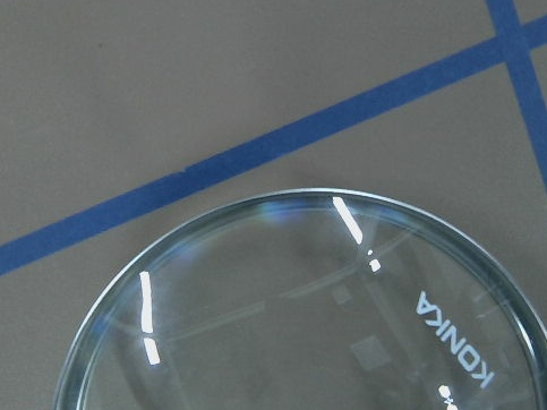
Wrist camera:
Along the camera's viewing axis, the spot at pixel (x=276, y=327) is 20.3 centimeters out.
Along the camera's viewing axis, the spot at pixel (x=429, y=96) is 19.7 centimeters out.
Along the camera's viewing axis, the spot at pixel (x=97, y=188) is 19.5 centimeters out.
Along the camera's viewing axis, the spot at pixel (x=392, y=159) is 20.0 centimeters out.
